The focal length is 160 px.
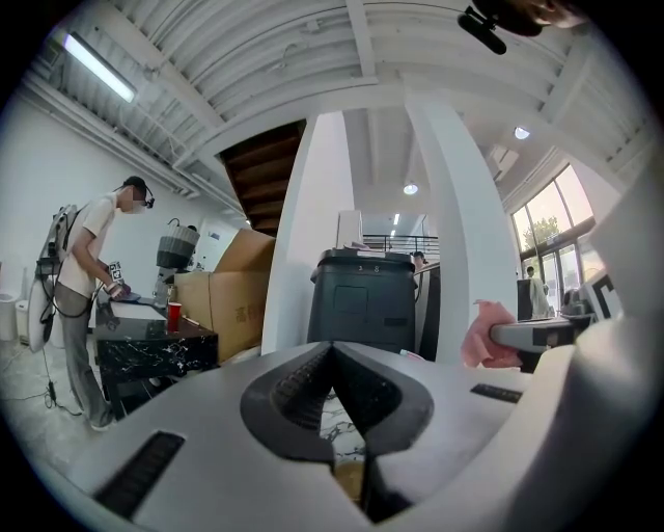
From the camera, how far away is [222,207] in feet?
10.484

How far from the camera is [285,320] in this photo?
32.98 inches

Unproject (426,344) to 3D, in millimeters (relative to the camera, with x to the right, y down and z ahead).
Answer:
(591, 480, 815)

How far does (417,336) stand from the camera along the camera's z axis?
3.015 feet

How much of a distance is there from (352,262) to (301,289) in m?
0.428

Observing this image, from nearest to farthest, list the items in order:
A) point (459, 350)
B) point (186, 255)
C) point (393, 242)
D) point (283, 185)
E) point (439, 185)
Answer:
point (459, 350) < point (439, 185) < point (186, 255) < point (283, 185) < point (393, 242)

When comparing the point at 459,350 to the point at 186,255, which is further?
the point at 186,255

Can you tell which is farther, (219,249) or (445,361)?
(219,249)

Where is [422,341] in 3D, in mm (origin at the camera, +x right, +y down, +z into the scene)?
(585, 476, 855)

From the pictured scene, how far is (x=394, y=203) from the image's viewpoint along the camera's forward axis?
5.139m

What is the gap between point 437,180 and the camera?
0.618 metres

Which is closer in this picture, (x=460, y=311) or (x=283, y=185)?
(x=460, y=311)

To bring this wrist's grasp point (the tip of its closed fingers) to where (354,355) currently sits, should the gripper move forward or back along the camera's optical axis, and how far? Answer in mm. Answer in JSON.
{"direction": "back", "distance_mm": 24}

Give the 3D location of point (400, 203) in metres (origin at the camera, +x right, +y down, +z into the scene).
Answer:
(2.510, -2.247, 5.090)

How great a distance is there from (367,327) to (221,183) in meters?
3.162

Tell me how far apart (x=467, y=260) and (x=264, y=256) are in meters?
0.969

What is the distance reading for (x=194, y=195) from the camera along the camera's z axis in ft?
7.557

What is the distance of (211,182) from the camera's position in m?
2.198

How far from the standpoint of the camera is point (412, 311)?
71.7 cm

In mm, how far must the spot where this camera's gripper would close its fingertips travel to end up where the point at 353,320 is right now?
632

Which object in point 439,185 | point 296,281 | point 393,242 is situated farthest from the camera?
point 393,242

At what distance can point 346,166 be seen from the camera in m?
2.508

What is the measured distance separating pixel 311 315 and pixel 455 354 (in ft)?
2.138

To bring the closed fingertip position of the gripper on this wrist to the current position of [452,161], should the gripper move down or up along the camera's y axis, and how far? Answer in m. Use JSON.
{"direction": "up", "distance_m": 0.492}

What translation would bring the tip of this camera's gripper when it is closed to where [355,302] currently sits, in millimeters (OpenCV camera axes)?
(109, 119, 609)

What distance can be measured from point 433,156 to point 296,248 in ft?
3.012

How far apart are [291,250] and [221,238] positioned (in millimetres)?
3450
